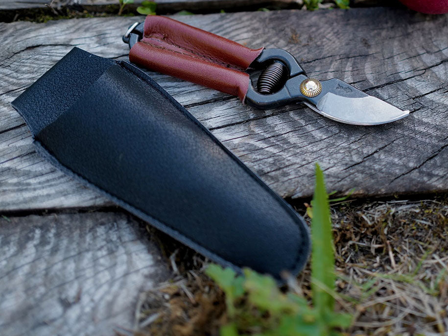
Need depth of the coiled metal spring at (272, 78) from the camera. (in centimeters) 36.8 cm
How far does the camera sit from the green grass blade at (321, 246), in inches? 12.4 in
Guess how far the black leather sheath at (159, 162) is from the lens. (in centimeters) 33.8 cm
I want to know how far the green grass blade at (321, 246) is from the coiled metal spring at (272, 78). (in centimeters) 9.8 cm
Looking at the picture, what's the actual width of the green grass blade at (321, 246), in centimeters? 0.9 cm
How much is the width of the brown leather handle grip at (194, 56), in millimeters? 30 mm
